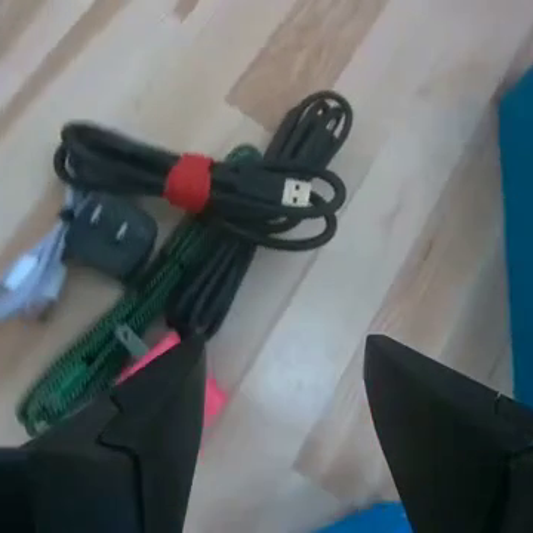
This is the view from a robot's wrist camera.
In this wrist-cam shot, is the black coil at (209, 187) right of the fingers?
nope
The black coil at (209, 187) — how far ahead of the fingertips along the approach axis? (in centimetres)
11.1
